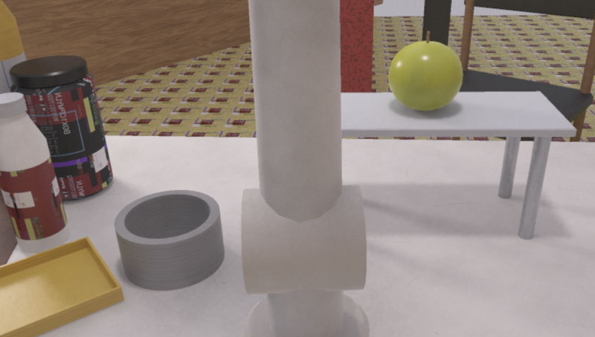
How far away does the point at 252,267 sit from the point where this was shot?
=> 32.7 centimeters
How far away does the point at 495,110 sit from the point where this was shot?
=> 51.5 centimeters
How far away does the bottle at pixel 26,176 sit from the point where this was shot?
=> 50.2 centimeters
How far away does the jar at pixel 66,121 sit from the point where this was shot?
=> 58.0 centimeters
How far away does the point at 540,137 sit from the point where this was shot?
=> 48.3 centimeters
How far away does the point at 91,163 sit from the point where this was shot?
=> 61.4 centimeters
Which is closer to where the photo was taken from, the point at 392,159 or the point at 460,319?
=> The point at 460,319
